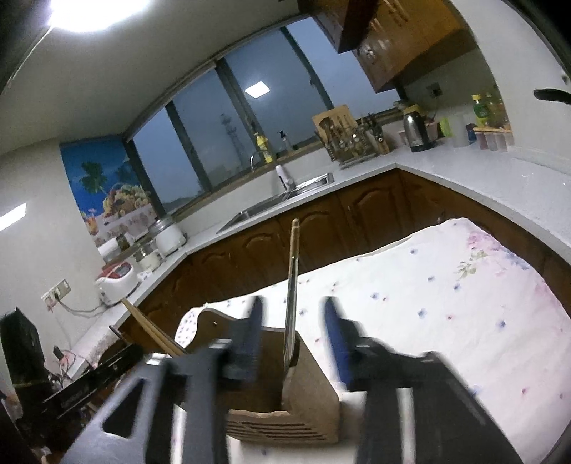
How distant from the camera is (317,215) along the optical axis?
1.20 meters

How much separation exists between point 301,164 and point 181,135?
1.24 meters

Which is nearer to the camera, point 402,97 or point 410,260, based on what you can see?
point 410,260

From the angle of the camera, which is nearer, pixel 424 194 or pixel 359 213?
pixel 424 194

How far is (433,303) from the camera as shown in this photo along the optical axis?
0.889 feet

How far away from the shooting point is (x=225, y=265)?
139.3 cm

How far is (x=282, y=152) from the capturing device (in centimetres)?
168.6

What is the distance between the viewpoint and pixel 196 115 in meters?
1.68

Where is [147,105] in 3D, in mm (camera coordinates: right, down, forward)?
(-1457, -1406, 1551)

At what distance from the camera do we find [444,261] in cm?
32.6

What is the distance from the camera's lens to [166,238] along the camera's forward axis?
5.135ft

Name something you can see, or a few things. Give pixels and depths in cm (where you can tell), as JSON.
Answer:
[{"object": "similar upright utensil", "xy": [293, 271]}, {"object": "holder", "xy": [314, 403], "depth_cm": 15.3}, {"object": "cloth-covered table", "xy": [464, 303], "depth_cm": 23.5}]

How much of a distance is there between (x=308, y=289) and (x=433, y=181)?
1.912 feet

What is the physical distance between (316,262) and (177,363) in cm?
126.3

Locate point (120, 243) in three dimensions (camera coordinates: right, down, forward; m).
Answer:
(-1.399, -0.002, 1.412)

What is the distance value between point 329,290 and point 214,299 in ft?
4.24

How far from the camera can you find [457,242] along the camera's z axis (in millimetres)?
341

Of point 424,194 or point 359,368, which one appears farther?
point 424,194
